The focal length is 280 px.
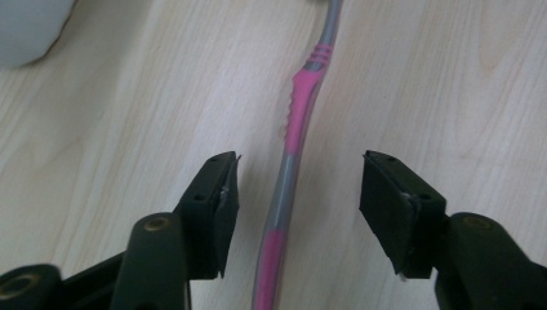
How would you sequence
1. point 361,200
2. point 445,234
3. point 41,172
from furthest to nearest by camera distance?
point 41,172, point 361,200, point 445,234

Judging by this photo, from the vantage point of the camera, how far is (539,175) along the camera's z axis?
0.425ft

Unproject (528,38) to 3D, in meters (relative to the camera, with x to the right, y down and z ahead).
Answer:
(0.125, -0.057, 0.137)

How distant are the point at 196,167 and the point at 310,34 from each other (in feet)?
0.275

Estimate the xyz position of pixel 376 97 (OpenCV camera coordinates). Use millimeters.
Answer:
(48, -27, 132)

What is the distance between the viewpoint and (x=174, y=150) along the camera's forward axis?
0.129m

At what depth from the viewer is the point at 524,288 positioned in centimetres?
4.8

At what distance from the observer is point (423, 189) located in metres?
0.073

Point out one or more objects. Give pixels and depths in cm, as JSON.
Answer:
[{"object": "pink toothbrush", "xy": [293, 155], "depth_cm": 12.4}]

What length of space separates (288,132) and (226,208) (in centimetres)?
5.3

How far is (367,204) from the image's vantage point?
96 millimetres

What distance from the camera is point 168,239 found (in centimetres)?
6.0

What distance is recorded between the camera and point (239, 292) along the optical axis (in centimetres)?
12.5

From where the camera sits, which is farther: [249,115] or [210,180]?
[249,115]

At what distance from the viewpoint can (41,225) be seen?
125mm

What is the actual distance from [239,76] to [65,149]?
87 millimetres

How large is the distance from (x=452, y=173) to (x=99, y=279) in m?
0.141
